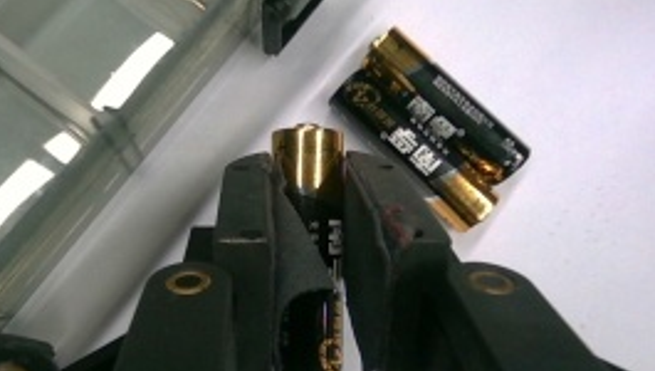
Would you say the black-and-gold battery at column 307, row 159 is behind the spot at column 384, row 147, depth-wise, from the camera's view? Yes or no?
No
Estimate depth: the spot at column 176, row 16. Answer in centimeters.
It's about 14.5 cm away.
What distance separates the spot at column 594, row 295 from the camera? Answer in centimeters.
It's about 15.4 cm away.
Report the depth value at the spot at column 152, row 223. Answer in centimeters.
Somewhere near 13.3 cm.
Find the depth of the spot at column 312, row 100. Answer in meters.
Its depth is about 0.149 m.
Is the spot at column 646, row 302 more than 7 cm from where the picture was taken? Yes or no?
Yes
